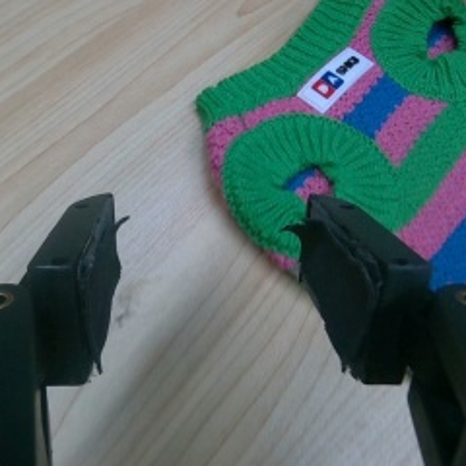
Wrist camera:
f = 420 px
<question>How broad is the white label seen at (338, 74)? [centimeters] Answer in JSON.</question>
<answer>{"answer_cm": 1.4}</answer>
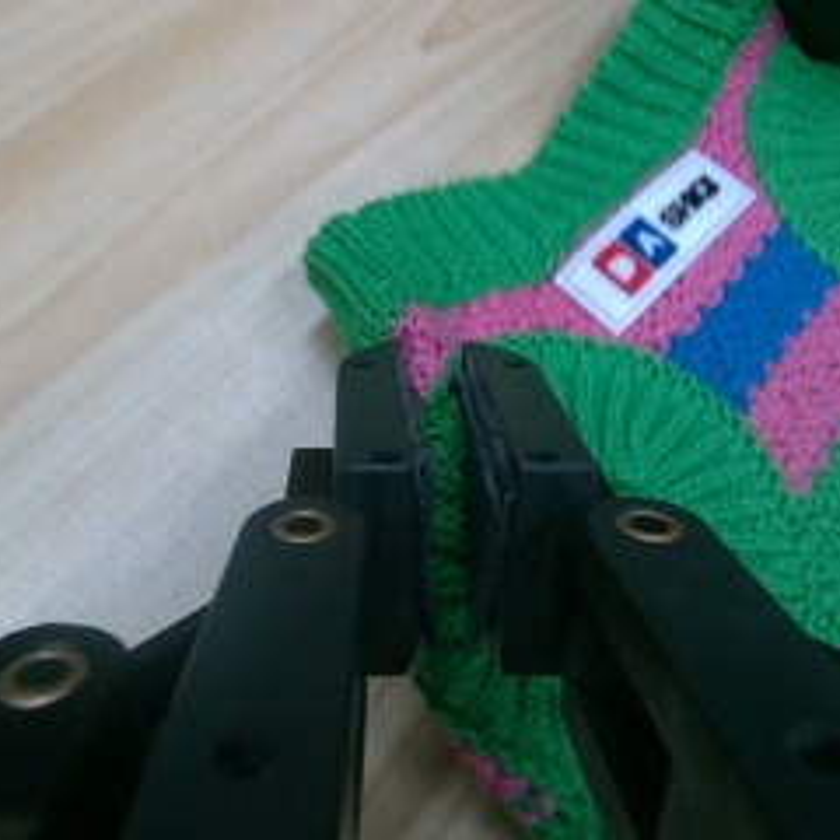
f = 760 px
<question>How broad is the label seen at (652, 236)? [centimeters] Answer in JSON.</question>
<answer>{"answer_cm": 1.4}</answer>
